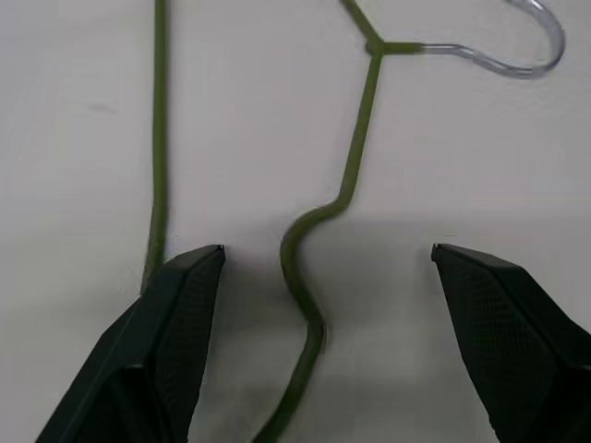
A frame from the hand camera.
The distance between the lens and the spot at (447,256) is 9.4 cm.
Seen from the camera, the spot at (343,244) lies at a depth of 11.1 cm.
The 3D distance between the spot at (483,57) and the spot at (337,25) comes to 5.9 cm.
The real-world distance between the spot at (343,244) and the spot at (295,176) is approximately 2.7 cm.
The depth of the spot at (337,25) exceeds that of the spot at (400,249) by 3.1 cm.
The camera is separated from the spot at (483,57) by 14.2 cm.
